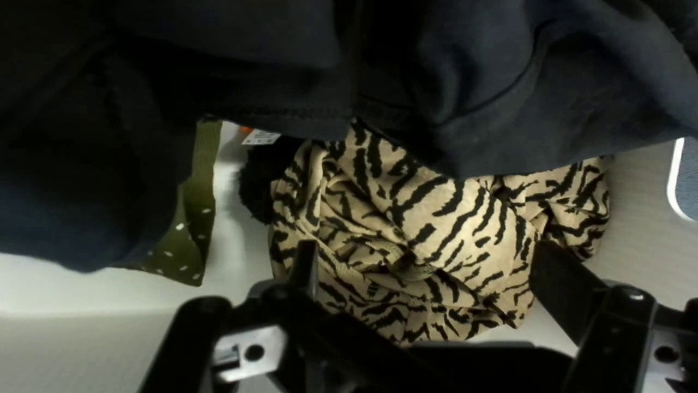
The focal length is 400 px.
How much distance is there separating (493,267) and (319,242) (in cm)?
9.3

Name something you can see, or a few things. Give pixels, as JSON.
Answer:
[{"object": "green spotted cloth", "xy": [191, 235]}, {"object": "dark garment", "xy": [327, 65]}]

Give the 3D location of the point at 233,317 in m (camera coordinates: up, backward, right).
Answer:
(-0.032, -0.109, -0.032)

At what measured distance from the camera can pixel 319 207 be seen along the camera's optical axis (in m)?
0.20

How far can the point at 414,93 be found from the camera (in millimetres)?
124

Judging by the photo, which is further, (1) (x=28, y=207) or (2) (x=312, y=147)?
(2) (x=312, y=147)

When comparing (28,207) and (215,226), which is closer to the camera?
(28,207)

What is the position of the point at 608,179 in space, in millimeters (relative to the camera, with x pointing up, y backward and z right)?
(11, -225, 145)

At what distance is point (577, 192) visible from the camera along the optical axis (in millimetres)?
209

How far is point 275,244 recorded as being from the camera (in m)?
0.21

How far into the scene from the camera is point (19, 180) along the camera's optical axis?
8.3 centimetres

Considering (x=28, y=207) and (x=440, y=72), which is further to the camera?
(x=440, y=72)

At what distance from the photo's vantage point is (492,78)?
0.11m

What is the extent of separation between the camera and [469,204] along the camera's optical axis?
0.20 meters

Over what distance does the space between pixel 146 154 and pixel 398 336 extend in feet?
0.54

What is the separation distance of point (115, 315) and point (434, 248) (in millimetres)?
212

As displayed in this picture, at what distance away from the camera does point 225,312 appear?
0.347 ft

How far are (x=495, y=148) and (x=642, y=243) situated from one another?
0.14m
